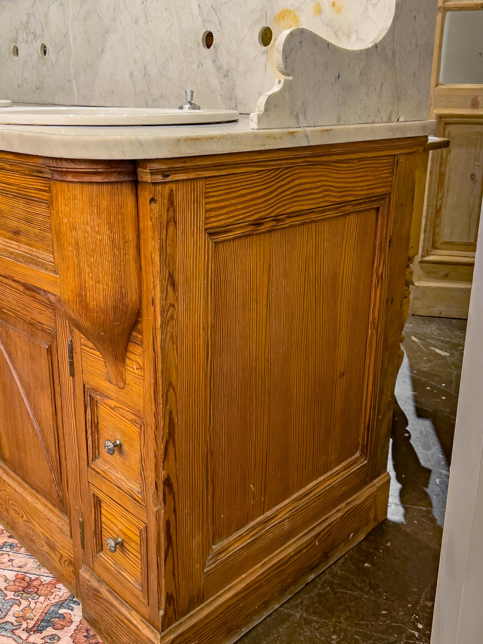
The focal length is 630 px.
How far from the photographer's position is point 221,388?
4.01 ft

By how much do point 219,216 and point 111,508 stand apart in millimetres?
636

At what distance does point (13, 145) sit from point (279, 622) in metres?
1.17

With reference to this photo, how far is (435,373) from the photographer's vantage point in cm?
276

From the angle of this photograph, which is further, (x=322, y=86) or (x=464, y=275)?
(x=464, y=275)

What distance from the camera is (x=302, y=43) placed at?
110 centimetres

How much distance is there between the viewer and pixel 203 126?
1134mm

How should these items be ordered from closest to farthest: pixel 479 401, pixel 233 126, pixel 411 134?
1. pixel 479 401
2. pixel 233 126
3. pixel 411 134

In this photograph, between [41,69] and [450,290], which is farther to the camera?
[450,290]

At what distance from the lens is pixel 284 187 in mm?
1182

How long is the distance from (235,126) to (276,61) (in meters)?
0.14

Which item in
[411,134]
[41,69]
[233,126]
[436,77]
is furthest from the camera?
[436,77]

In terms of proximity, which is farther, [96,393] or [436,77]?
[436,77]

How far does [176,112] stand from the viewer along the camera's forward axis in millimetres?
1168

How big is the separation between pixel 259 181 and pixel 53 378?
24.7 inches

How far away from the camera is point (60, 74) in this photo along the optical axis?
2245 millimetres

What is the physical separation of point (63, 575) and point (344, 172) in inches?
45.3

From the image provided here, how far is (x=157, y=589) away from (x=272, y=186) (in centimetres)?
79

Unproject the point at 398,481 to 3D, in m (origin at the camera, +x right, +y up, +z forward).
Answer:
(0.50, -0.51, 2.02)

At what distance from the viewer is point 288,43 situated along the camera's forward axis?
42.1 inches

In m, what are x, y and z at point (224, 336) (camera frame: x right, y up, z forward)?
(-0.03, -0.03, 1.19)

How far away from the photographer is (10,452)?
1.64 meters

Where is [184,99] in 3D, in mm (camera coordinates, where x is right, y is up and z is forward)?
(-156, 614, 1693)
